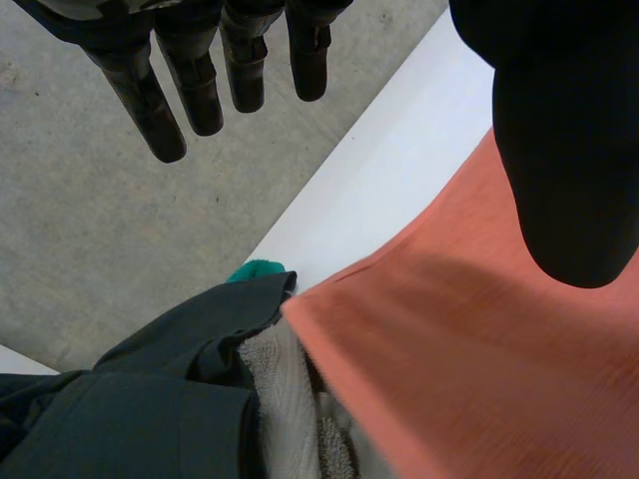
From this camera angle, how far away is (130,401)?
0.603ft

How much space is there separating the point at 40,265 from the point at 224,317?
436 mm

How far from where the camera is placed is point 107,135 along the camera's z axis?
0.564 meters

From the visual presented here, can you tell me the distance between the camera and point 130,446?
0.168m

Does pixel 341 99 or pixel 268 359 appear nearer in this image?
pixel 268 359

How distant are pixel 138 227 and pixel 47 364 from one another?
0.826 feet

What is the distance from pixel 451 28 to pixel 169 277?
0.588 metres

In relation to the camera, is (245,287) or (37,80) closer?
(245,287)

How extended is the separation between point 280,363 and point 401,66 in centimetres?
62.9

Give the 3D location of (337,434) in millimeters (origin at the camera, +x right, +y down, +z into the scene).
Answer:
(9, 101, 206)

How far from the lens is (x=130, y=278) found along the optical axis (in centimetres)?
61.2

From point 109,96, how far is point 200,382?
20.23 inches

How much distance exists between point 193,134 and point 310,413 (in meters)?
0.514

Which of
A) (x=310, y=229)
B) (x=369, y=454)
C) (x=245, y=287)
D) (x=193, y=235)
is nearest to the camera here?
(x=369, y=454)

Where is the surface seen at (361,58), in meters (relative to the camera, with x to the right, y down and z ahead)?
(0.071, -0.316, 0.668)

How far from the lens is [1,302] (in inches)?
22.06

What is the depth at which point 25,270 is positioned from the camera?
0.562 m

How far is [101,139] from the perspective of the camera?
1.845 ft

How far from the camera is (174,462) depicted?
0.159m

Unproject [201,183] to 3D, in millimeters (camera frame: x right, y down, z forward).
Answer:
(-189, -95, 620)

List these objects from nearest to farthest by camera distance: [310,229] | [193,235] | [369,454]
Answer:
1. [369,454]
2. [310,229]
3. [193,235]

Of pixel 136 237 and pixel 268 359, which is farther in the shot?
pixel 136 237

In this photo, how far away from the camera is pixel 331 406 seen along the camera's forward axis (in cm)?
22.7
